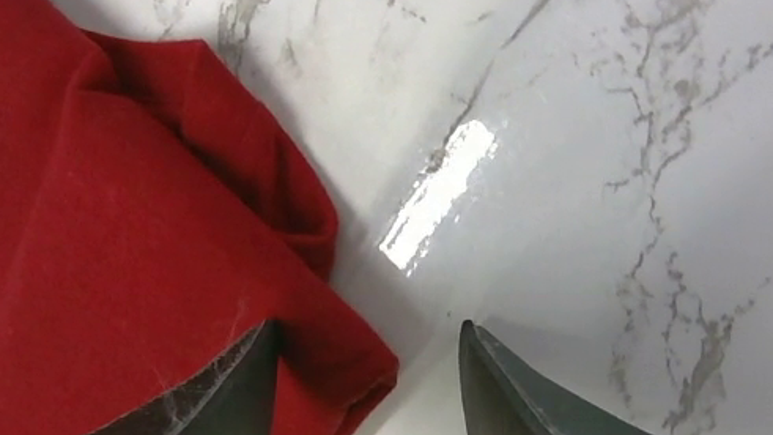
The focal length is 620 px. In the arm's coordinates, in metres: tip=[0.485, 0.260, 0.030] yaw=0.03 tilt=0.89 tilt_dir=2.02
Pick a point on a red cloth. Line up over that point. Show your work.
Red cloth: pixel (96, 210)
Going straight down, the gripper lands at: (366, 344)
Gap right in the image ≈ -0.076 m
Gap up in the image ≈ 0.032 m
Image right, in the arm's axes = (cos(yaw), sin(yaw)) = (cos(0.03), sin(0.03)) = (1.000, 0.030)
Image up, in the arm's axes = (-sin(yaw), cos(yaw)) = (-0.030, 1.000)
Move = gap right · image right + gap up · image up = -0.076 · (1.000, 0.030) + 0.032 · (-0.030, 1.000) = (-0.077, 0.030) m
Target = tip + move = (0.485, 0.260) + (-0.077, 0.030) = (0.408, 0.290) m
Distance to move = √((-0.077)² + 0.030²) = 0.083 m
Lined up before the move (within 0.02 m)? 0.083 ≥ 0.02, so no
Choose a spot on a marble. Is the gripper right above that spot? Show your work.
Marble: pixel (583, 106)
Going straight down, the gripper lands at: (366, 344)
Gap right in the image ≈ 0.048 m
Gap up in the image ≈ 0.055 m
Image right, in the arm's axes = (cos(yaw), sin(yaw)) = (cos(0.03), sin(0.03)) = (1.000, 0.030)
Image up, in the arm's axes = (-sin(yaw), cos(yaw)) = (-0.030, 1.000)
Move = gap right · image right + gap up · image up = 0.048 · (1.000, 0.030) + 0.055 · (-0.030, 1.000) = (0.046, 0.056) m
Target = tip + move = (0.485, 0.260) + (0.046, 0.056) = (0.531, 0.316) m
Distance to move = √(0.046² + 0.056²) = 0.072 m
Lined up (within 0.02 m)? 0.072 ≥ 0.02, so no
